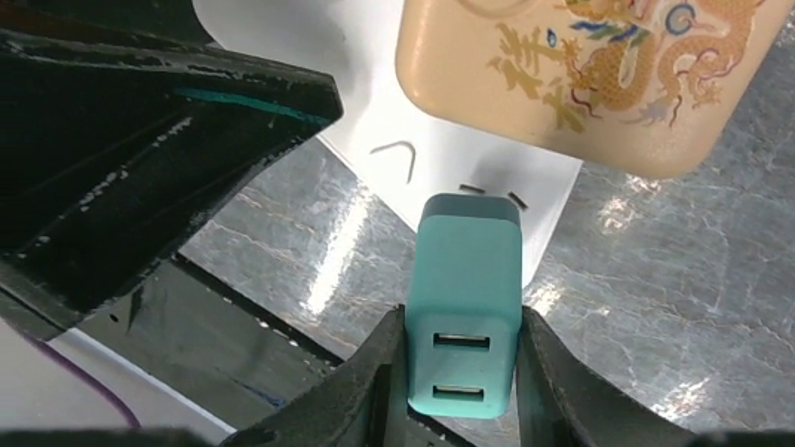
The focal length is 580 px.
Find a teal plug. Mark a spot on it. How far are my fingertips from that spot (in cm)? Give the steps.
Where the fingertips would meet: pixel (464, 320), depth ≈ 14.9 cm
Teal plug: pixel (463, 309), depth ≈ 12.6 cm
Forward = object depth - fingertip depth = 12.6 - 14.9 = -2.3 cm
Right of the fingertips ≈ 0.0 cm
Down from the fingertips ≈ -0.6 cm
Straight-line distance = √(forward² + right² + down²) = √((-2.3)² + 0.0² + (-0.6)²) = 2.4 cm
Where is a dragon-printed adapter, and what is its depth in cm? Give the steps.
Position in the image: (623, 15)
Edge pixels: (399, 29), (779, 29)
Size in pixels = 779 - 399 = 380 px
Physical size ≈ 5.7 cm
Distance from the camera = focal length · physical size / size in pixels = 580 · 5.7 / 380 = 8.7 cm
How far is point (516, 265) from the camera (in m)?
0.138
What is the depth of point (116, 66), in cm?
11.0
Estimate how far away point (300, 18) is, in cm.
15.4
